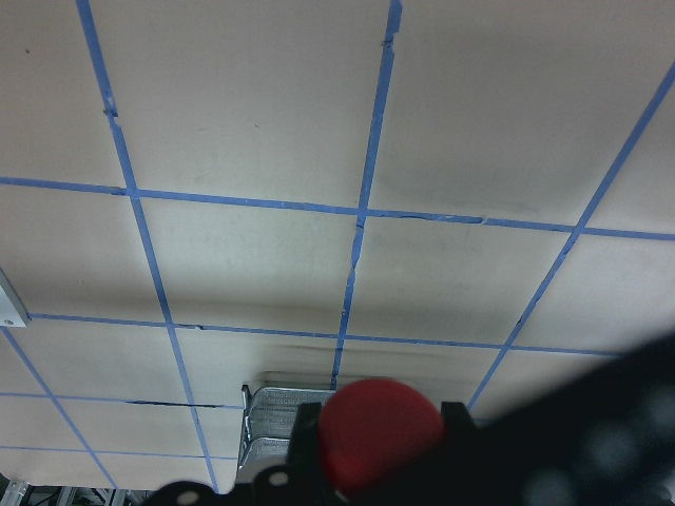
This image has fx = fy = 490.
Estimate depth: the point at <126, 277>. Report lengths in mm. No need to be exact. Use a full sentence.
Along the camera's viewing axis, the point at <126, 277> is 601 mm out.
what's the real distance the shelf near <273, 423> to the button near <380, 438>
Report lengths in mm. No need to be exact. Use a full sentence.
The actual distance between the shelf near <273, 423> and the button near <380, 438> is close to 706 mm.
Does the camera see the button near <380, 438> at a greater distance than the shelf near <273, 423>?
no
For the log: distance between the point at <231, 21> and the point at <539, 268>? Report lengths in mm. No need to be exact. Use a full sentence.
The distance of the point at <231, 21> from the point at <539, 268> is about 426 mm.
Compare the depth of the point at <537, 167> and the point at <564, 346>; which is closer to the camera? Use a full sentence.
Comparing the point at <537, 167> with the point at <564, 346>, the nearer to the camera is the point at <537, 167>.
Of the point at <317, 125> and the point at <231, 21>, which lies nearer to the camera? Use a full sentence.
Between the point at <231, 21> and the point at <317, 125>, the nearer to the camera turns out to be the point at <231, 21>.
